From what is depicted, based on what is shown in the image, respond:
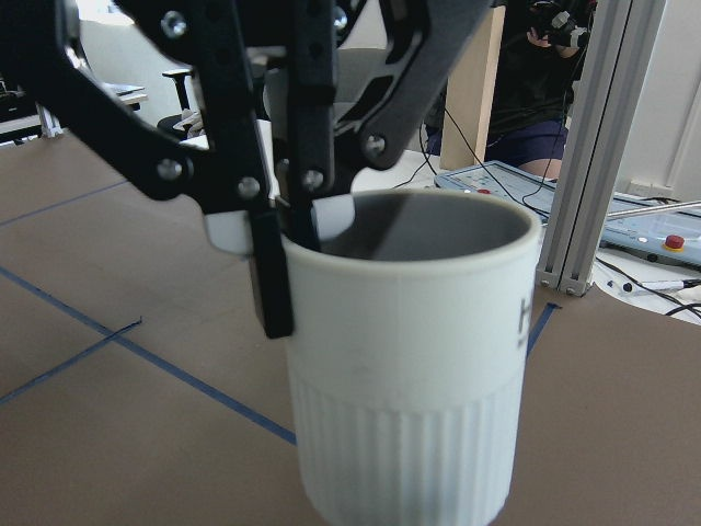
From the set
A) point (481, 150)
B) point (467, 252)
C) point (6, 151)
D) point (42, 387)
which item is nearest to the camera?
point (467, 252)

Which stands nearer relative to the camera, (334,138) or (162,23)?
(162,23)

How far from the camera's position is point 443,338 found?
0.474 feet

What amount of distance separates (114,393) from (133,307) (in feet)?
0.50

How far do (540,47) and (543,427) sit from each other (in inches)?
50.68

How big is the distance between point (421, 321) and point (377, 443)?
44 millimetres

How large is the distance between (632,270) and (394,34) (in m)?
0.89

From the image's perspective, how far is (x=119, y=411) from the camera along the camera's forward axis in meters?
0.48

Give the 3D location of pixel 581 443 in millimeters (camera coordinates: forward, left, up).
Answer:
(453, -205, -163)

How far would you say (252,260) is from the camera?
6.23 inches

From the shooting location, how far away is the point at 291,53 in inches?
5.30

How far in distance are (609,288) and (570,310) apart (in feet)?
0.93

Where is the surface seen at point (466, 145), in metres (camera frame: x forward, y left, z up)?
(1.297, -0.292, 0.297)

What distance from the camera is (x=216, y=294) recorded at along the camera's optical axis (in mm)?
652

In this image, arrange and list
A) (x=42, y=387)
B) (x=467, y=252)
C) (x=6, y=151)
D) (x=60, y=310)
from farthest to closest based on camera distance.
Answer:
(x=6, y=151) > (x=60, y=310) > (x=42, y=387) > (x=467, y=252)

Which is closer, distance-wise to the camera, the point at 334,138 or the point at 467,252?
the point at 334,138

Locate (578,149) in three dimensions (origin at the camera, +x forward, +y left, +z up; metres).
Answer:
(0.568, -0.254, 0.125)

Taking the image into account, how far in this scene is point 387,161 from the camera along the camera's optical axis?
0.15 m

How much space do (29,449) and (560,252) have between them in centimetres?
59.7

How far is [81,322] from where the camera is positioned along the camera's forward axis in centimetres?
59.9

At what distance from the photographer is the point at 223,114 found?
0.14 m

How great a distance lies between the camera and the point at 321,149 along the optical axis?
14.8 centimetres
